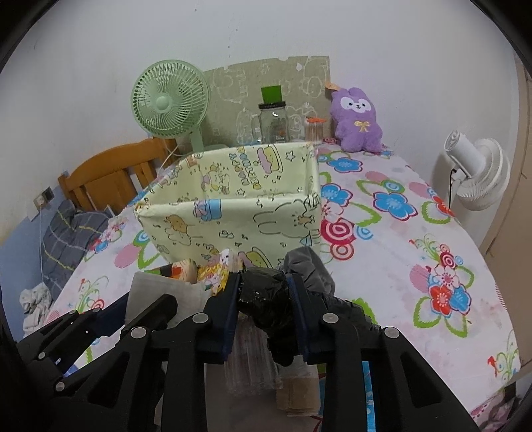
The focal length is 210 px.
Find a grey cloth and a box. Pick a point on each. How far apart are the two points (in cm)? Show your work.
Grey cloth: at (303, 261), depth ≈ 16.3 cm
Box: at (250, 200), depth ≈ 16.5 cm
Offset across the image ≈ 6.6 cm
Depth offset = 16.5 - 16.3 = 0.2 cm
Total distance = sqrt(offset across the image^2 + depth offset^2) = sqrt(6.6^2 + 0.2^2) = 6.6 cm
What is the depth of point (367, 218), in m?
0.272
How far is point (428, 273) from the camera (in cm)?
18.0
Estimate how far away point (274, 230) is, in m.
0.181
